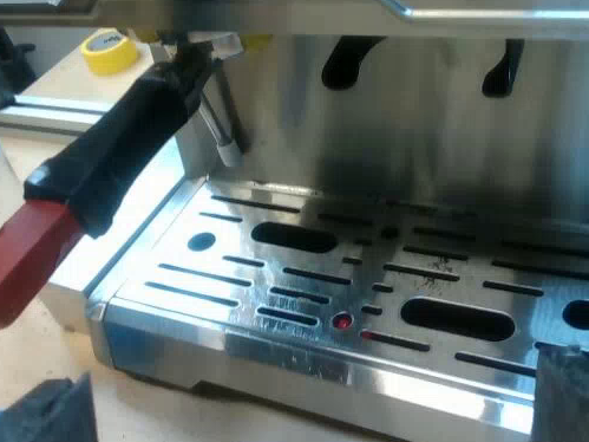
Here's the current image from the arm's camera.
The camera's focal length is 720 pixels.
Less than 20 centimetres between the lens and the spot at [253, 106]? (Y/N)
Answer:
N
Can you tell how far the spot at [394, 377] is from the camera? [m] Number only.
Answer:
0.335
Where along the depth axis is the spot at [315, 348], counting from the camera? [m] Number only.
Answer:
0.357
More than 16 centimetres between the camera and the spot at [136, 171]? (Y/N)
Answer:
Y
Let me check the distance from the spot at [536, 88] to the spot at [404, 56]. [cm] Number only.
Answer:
6.5
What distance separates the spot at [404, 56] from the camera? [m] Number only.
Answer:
0.362
